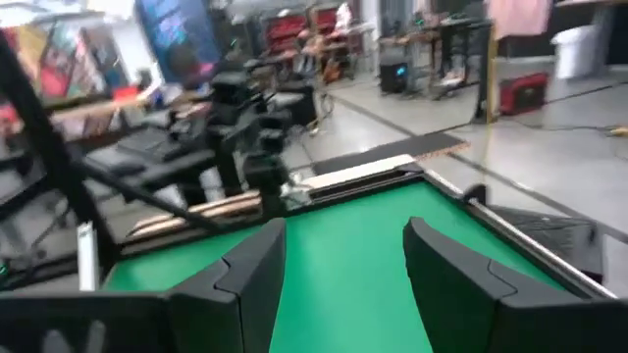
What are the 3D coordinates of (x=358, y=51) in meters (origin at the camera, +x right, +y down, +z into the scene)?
(0.656, -1.986, 4.993)

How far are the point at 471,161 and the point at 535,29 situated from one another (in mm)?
1893

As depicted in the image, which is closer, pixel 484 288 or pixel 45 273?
pixel 484 288

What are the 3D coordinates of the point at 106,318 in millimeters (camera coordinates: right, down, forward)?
(-23, 16, 35)

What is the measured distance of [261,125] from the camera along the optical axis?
0.53 metres

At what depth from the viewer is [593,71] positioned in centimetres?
387.4

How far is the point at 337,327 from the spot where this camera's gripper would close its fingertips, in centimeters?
37.7

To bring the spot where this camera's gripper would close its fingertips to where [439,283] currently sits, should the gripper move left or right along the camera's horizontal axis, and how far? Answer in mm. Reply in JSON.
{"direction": "right", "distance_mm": 21}

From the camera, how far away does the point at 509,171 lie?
240.0 cm

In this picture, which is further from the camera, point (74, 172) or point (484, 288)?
point (74, 172)

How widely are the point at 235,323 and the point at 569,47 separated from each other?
16.862 feet

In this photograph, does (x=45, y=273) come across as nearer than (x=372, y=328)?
No

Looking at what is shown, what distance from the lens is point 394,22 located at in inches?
180.28

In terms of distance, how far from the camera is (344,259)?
561 mm

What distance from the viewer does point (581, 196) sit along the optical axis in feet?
6.55

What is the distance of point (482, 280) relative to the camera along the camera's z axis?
0.07 metres

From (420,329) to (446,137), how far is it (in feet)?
9.75

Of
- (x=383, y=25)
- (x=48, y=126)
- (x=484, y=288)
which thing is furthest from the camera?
(x=383, y=25)

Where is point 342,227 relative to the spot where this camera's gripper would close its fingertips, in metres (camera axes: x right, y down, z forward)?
(0.042, 0.084, 0.537)

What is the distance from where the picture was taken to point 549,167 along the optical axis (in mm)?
2375

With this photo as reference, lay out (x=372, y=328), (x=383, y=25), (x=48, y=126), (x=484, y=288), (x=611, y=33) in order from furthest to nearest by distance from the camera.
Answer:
(x=383, y=25), (x=611, y=33), (x=48, y=126), (x=372, y=328), (x=484, y=288)

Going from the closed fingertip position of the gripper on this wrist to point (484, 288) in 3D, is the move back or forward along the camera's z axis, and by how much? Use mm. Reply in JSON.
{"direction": "back", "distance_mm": 46}

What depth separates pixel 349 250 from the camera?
1.905 ft

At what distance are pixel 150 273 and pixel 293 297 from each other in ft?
1.00

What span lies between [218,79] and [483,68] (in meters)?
3.40

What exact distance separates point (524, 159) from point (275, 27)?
323.1 centimetres

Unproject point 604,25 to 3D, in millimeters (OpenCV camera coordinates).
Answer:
(3351, -1775, 3668)
